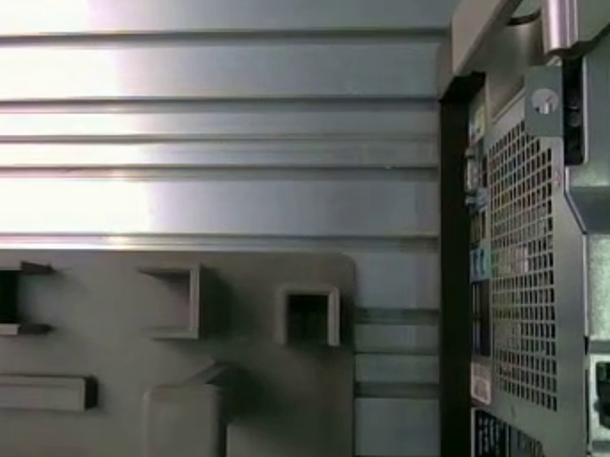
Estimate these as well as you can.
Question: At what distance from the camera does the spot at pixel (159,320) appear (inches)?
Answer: 14.9 inches.

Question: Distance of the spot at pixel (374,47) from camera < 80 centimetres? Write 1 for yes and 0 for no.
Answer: 1

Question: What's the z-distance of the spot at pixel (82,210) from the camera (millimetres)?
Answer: The camera is 394 millimetres from the spot at pixel (82,210).

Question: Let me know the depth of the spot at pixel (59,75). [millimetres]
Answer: Roughly 403 millimetres from the viewpoint.

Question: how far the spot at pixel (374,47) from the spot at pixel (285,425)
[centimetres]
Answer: Around 21.3 centimetres.

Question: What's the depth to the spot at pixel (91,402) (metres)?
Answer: 0.368 metres from the camera.

